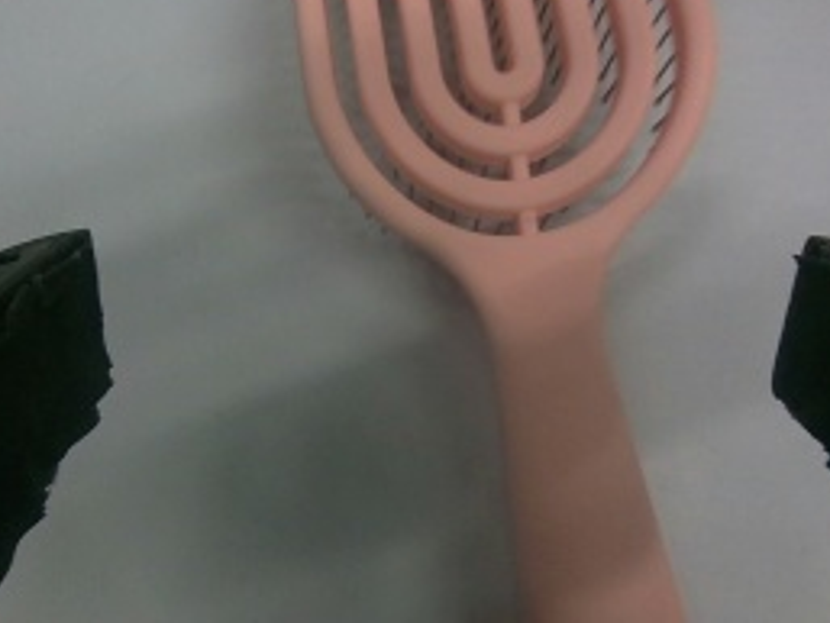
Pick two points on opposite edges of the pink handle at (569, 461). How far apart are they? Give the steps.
Physical size: about 2.0 cm
Edge pixels: (507, 475), (630, 449)
Apparent size = sqrt((630 - 507)^2 + (475 - 449)^2) = 126 px
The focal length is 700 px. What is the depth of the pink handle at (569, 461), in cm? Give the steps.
Distance from the camera = focal length * physical size / apparent size = 700 * 2.0 / 126 = 11.1 cm
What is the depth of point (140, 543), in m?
0.140
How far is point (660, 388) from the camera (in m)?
0.139
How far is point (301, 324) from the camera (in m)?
0.148
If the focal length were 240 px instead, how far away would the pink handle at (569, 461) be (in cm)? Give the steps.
Distance from the camera = focal length * physical size / apparent size = 240 * 2.0 / 126 = 3.8 cm
